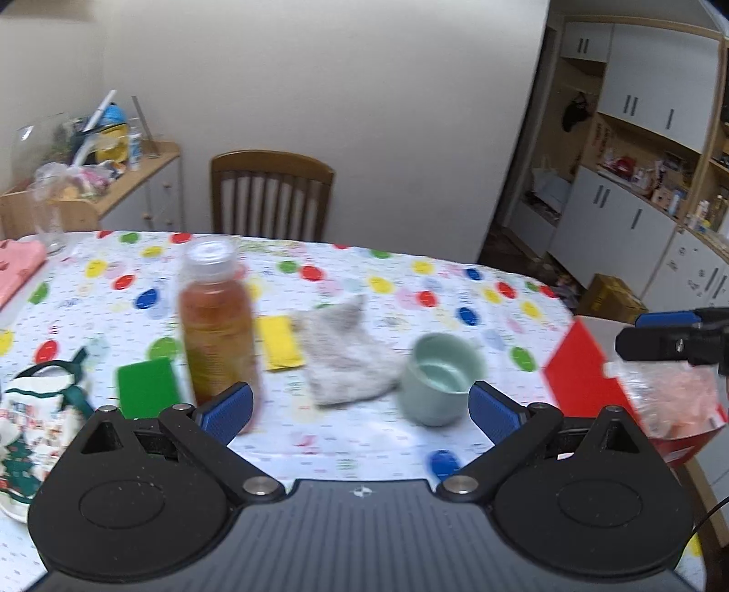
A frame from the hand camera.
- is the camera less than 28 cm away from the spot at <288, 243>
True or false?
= false
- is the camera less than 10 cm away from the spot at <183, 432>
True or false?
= true
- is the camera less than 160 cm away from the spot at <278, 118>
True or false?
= true
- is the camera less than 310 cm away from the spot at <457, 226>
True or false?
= true
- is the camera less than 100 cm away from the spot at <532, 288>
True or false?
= true
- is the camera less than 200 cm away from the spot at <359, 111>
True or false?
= true
